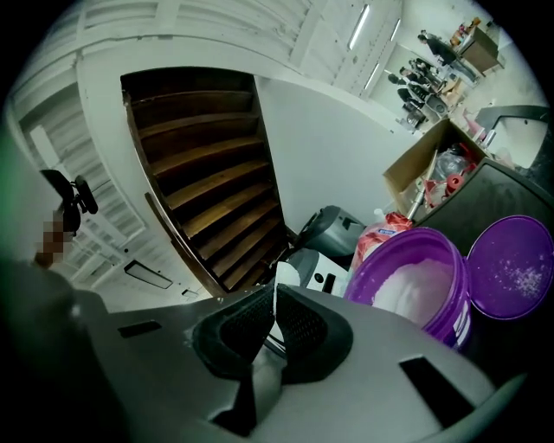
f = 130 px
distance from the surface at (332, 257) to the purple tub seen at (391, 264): 925 millimeters.
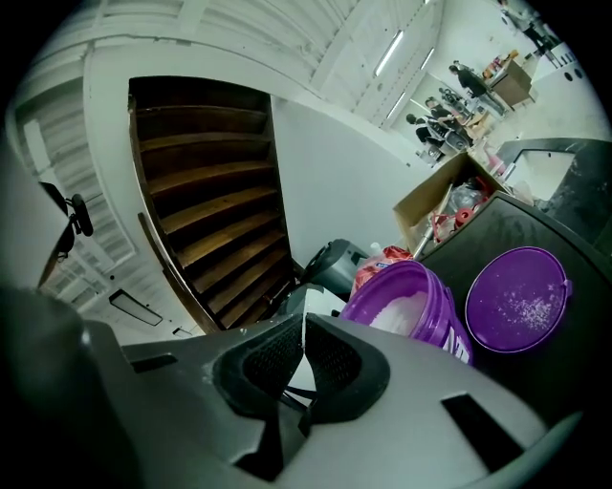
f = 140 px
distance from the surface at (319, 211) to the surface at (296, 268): 1014 millimeters.
